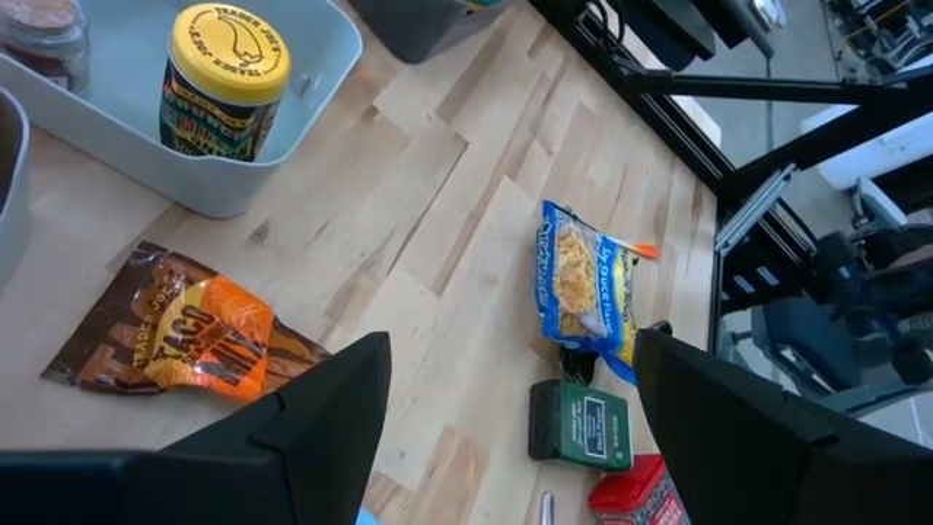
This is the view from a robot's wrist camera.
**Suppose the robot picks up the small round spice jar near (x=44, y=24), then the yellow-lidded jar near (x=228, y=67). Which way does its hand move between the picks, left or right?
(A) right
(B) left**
(A) right

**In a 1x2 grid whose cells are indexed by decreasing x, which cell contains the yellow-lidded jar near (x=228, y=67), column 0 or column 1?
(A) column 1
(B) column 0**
(A) column 1

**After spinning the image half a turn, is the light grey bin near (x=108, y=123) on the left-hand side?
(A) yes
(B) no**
(B) no

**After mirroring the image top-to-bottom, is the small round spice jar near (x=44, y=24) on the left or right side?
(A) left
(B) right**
(A) left

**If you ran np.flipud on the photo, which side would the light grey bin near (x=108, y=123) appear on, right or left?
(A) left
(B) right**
(A) left

